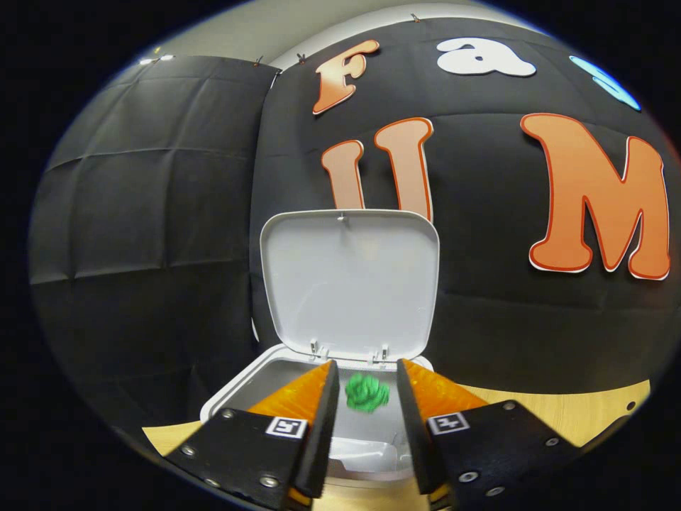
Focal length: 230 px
The distance from the camera to the spot at 352,334 is 10 inches.
The spot at 528,259 sits 11 inches from the camera.
From where the picture was taken, the spot at 547,291 is about 11 inches away.
Depth comparison of the spot at 457,123 and the spot at 318,215: the farther is the spot at 457,123.
Relative to the camera, the spot at 506,115 sits at a depth of 10 inches.
Straight-line distance, the spot at 528,259 to the spot at 467,335: 9 inches.
From the lens, the spot at 467,335 is about 16 inches away.
